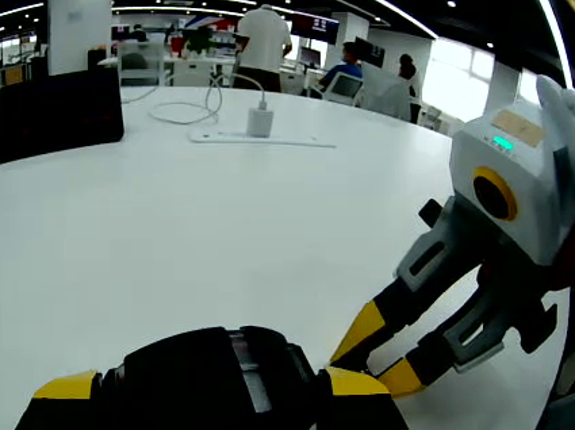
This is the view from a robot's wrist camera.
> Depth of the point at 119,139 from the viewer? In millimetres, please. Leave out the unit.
389
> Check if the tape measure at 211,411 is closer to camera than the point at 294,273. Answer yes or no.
yes
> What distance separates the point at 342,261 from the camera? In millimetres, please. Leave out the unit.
268
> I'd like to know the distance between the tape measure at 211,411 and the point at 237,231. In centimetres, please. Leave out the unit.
20.7
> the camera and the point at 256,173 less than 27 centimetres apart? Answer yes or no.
no
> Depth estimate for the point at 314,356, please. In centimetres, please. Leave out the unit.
17.6
